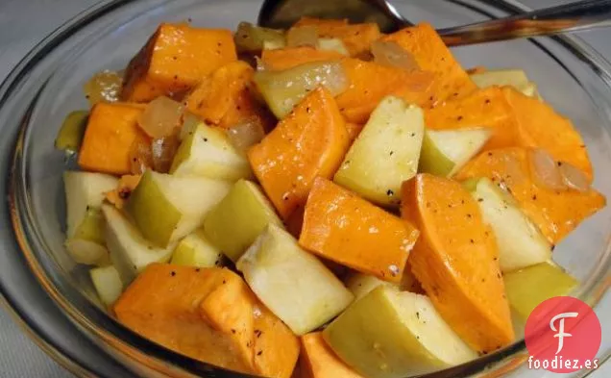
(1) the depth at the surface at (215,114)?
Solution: 31.7 cm
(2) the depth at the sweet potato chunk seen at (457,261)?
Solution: 27.4 cm
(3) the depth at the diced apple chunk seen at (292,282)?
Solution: 27.5 cm
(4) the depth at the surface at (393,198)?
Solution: 29.3 cm
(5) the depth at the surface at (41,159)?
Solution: 33.0 cm
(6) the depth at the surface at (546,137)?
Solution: 33.2 cm
